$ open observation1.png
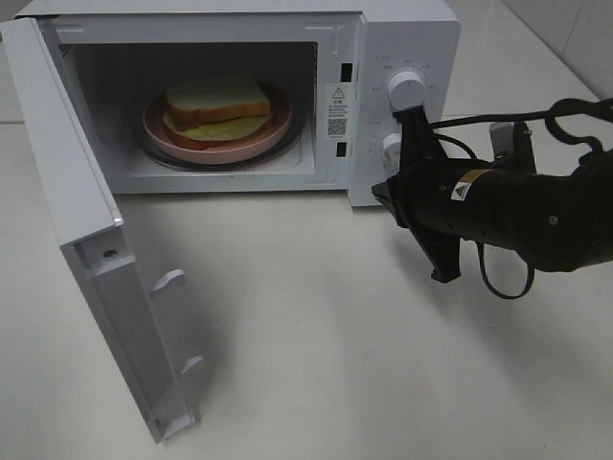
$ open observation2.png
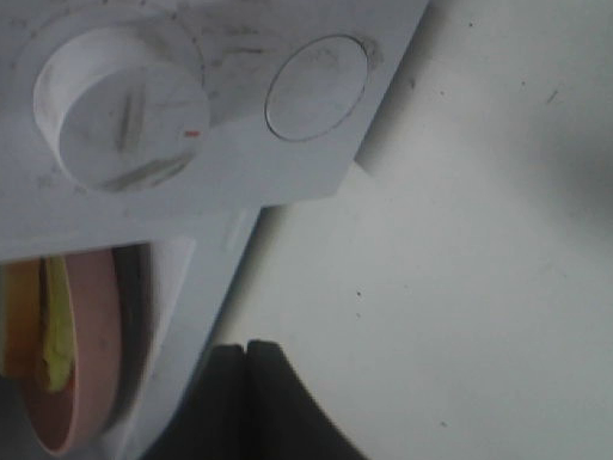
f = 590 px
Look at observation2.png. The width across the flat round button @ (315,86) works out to 1.4 inches.
